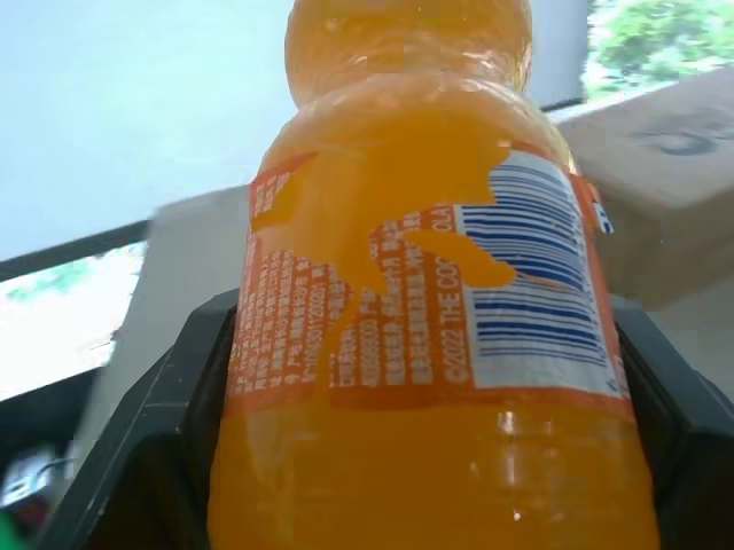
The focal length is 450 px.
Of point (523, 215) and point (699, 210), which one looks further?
point (699, 210)

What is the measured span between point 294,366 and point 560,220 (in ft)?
0.13

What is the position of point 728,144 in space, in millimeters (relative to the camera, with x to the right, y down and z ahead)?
(232, -85, 286)

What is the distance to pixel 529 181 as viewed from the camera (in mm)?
61

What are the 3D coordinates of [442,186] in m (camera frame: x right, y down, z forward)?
(0.010, -0.012, 0.060)

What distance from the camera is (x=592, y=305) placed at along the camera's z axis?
2.42 inches

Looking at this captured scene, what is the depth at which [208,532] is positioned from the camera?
6.1 cm

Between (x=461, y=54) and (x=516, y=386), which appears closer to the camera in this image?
(x=516, y=386)

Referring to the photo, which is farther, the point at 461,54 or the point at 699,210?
the point at 699,210

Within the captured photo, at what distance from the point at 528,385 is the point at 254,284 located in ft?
0.13

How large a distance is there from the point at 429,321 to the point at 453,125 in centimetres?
2.9

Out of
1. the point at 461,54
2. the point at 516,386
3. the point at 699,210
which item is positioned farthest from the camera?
the point at 699,210

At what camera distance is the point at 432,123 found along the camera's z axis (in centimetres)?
6.4

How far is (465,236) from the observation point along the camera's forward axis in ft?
0.19

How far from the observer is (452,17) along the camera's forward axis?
8.1cm

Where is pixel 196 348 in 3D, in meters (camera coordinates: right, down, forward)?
(-0.026, 0.011, 0.068)

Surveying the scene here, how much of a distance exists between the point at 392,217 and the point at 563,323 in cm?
2.6

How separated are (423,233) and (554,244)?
0.02m

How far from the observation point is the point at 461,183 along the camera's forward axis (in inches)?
2.37

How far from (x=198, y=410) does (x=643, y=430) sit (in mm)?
62

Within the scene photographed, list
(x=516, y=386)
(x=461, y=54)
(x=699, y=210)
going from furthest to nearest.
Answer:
(x=699, y=210) > (x=461, y=54) > (x=516, y=386)

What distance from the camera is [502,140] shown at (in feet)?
0.21

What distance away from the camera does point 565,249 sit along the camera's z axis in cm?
6.0
